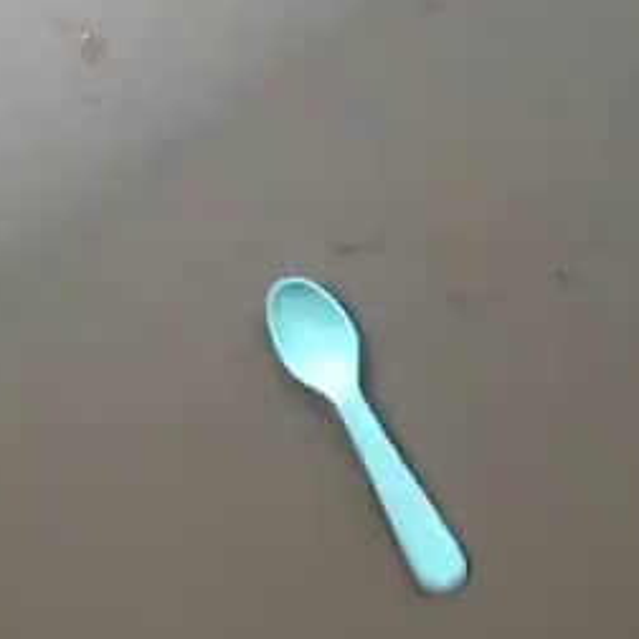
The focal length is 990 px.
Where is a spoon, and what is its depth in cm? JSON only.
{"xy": [310, 328], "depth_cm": 42.1}
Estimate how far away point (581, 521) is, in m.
0.432
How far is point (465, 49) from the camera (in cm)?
39.2
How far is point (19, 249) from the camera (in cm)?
42.7
